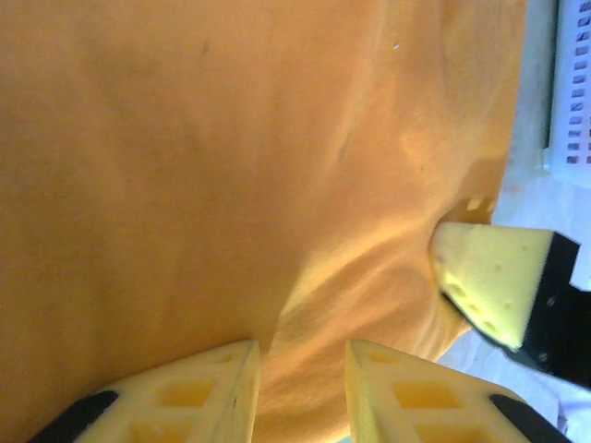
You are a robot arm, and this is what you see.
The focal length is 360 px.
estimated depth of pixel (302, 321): 104 millimetres.
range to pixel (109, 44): 64 millimetres.
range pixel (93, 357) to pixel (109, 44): 58 millimetres.
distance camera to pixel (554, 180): 354 millimetres.
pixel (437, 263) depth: 157 millimetres.
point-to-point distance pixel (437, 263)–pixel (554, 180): 282 millimetres.
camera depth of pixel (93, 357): 69 millimetres.
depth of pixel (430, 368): 72 millimetres.
